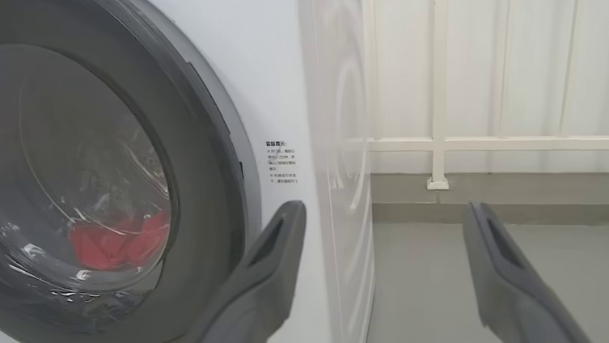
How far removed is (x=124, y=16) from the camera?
0.354 meters

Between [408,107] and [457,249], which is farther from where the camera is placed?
[408,107]

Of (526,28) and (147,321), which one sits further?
(526,28)

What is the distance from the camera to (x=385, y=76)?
130.8 centimetres

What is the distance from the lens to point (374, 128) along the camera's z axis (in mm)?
1376

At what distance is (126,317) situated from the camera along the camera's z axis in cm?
51.1

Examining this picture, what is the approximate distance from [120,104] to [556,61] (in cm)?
122.2

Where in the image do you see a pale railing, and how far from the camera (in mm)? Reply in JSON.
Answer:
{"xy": [581, 143], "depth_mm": 1133}

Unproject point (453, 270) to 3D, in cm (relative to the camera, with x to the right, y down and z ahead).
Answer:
(37.7, 25.5, 97.2)

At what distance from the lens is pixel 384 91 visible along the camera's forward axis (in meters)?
1.322

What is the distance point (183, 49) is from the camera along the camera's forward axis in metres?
0.380

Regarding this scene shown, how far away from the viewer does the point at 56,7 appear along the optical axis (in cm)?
38.0

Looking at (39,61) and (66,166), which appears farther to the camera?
(66,166)

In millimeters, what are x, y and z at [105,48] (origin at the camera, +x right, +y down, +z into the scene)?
(-175, -109, 385)

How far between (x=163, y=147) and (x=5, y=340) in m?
0.454

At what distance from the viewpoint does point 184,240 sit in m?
0.446

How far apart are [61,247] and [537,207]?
115.4 cm

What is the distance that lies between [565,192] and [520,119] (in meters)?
0.281
